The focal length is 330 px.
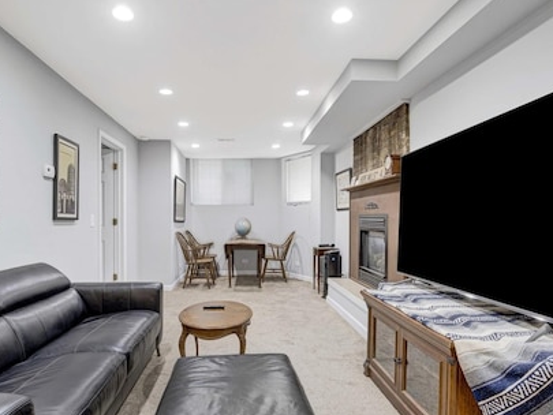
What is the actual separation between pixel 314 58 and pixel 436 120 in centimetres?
110

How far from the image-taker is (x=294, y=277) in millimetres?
6355

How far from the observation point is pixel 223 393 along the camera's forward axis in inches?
53.0

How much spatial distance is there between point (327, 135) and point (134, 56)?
8.89 ft

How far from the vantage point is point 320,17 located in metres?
2.15

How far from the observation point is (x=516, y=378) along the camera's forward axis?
1.29 m

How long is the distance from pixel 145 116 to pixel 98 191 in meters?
1.11

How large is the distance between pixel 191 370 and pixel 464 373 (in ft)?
3.94

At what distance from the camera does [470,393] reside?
152 centimetres

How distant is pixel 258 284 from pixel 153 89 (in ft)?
11.9

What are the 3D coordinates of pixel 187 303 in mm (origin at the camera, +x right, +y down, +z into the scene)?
(-1210, 1307, 4379)

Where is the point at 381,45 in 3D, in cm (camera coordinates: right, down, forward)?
(75, -117, 254)

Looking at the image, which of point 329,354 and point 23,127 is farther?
point 329,354

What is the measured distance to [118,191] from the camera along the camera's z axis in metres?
4.43

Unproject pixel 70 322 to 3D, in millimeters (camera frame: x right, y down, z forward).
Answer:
(-1416, 793, 2159)

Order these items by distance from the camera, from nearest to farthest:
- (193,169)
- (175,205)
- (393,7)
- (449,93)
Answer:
(393,7)
(449,93)
(175,205)
(193,169)

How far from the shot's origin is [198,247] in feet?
20.1

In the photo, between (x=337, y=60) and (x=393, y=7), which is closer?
(x=393, y=7)

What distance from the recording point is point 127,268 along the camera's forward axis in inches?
177

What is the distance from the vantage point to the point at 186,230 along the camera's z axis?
6.42m

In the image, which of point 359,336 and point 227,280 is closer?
point 359,336

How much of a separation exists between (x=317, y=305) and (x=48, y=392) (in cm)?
350

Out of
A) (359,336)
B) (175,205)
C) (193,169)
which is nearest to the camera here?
(359,336)
